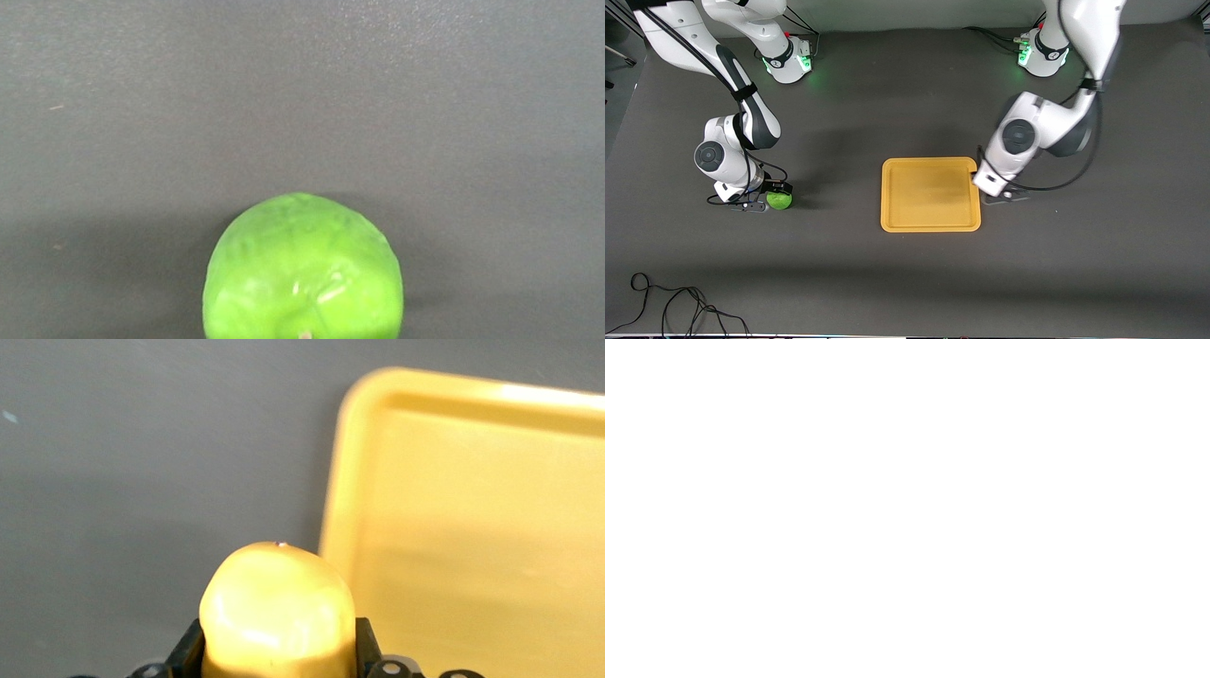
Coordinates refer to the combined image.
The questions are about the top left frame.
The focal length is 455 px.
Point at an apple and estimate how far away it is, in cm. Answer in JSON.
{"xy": [303, 293], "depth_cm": 13.2}
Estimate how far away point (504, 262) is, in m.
0.212
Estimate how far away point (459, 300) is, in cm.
21.5
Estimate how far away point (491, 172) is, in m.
0.204
